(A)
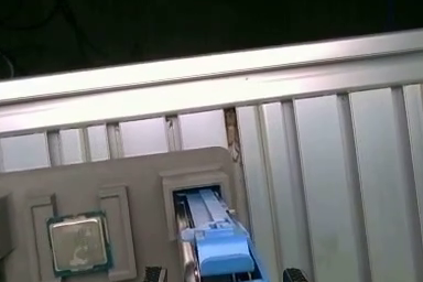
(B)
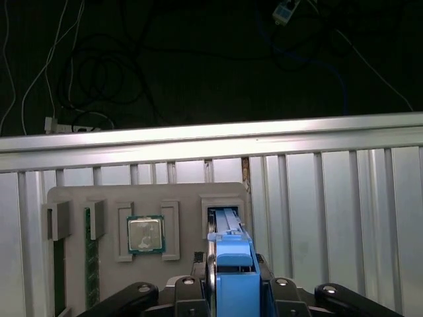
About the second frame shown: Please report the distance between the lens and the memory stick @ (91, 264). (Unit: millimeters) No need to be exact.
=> 253
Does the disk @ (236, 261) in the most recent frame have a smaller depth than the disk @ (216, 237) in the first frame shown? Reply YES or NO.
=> YES
